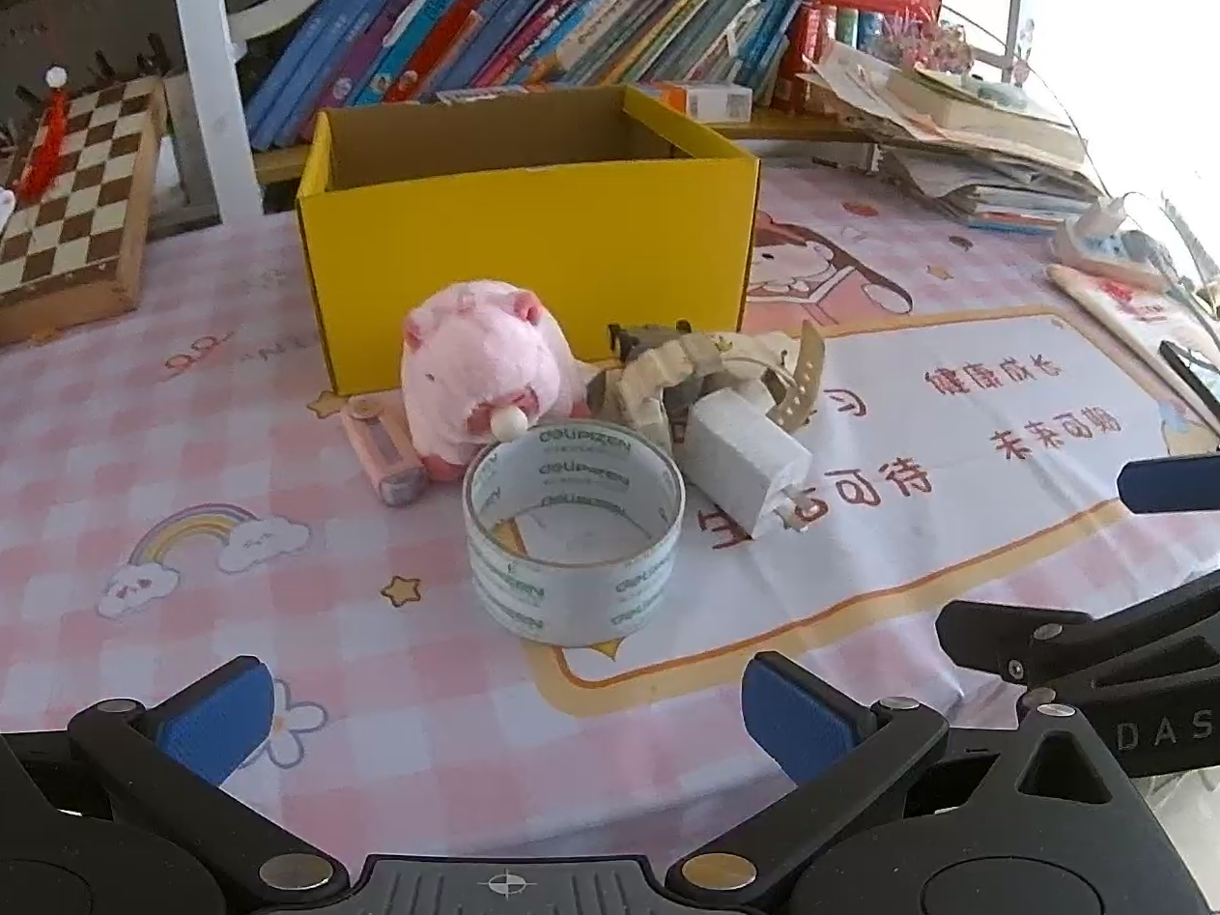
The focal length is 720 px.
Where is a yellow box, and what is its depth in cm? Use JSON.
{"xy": [602, 200], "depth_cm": 33.7}
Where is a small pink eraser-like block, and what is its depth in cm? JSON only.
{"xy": [371, 418], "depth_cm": 35.0}
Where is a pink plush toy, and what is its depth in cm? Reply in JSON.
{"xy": [489, 366], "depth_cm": 25.2}
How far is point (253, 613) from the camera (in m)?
0.280
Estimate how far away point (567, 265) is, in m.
0.358
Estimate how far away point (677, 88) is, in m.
0.655
